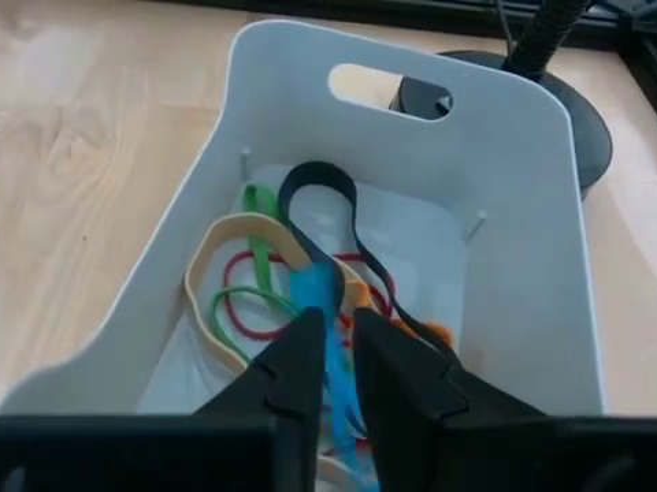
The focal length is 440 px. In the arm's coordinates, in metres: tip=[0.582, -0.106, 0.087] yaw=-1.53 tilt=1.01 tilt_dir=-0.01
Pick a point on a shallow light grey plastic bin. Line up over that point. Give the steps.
Shallow light grey plastic bin: at (471, 171)
Where the gripper would land: (300, 421)
Error right in the picture: about 0.079 m
Error up in the picture: about 0.107 m
Picture right, in the arm's axes = (cos(yaw), sin(yaw)) = (cos(-1.53), sin(-1.53)) = (0.041, -0.999)
Picture up, in the arm's axes = (-sin(yaw), cos(yaw)) = (0.999, 0.041)
Move = error right * picture right + error up * picture up = 0.079 * (0.041, -0.999) + 0.107 * (0.999, 0.041) = (0.110, -0.075) m
Goal = tip + move = (0.582, -0.106) + (0.110, -0.075) = (0.692, -0.181) m
Length of the move = sqrt(0.110^2 + (-0.075)^2) = 0.133 m
Lined up already (within 0.02 m)? 0.133 >= 0.02, so no
